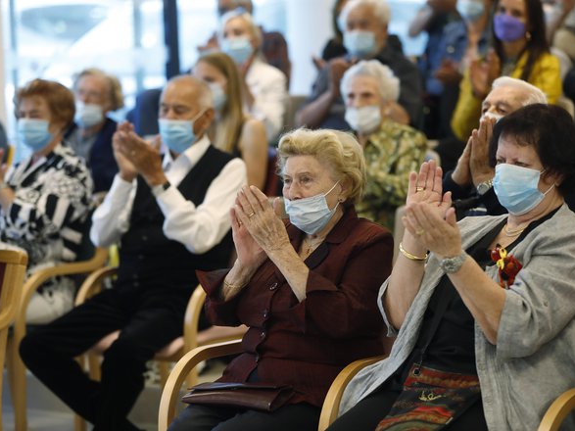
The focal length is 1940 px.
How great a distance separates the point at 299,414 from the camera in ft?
17.7

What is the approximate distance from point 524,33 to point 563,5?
6.27ft

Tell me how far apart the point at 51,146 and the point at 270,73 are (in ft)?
8.07

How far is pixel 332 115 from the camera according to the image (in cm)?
1024

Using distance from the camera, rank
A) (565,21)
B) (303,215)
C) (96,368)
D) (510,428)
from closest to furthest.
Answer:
(510,428)
(303,215)
(96,368)
(565,21)

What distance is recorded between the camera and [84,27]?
48.9ft

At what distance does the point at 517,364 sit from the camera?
4777mm

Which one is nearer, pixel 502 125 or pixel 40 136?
pixel 502 125

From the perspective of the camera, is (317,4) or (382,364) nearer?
(382,364)

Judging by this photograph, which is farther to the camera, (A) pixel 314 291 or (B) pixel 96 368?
(B) pixel 96 368

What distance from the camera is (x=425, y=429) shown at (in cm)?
475

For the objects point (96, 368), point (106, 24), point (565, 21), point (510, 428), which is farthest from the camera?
point (106, 24)

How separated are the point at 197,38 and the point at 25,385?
7.45 m

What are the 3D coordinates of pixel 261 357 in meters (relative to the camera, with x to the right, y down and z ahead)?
(-0.08, 0.42, 5.69)

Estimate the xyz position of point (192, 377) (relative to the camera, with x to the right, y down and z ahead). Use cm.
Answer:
(-36, 61, 732)

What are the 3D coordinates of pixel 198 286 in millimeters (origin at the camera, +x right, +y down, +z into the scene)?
(-345, 275, 7511)

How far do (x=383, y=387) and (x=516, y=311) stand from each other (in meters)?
0.77

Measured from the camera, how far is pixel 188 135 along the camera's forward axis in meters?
8.10

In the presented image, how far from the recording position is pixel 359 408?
5.16 m

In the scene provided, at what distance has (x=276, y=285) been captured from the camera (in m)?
5.72

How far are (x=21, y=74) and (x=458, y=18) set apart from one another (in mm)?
3704

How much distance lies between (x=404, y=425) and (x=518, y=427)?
308 mm

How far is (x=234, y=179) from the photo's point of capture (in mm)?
7906
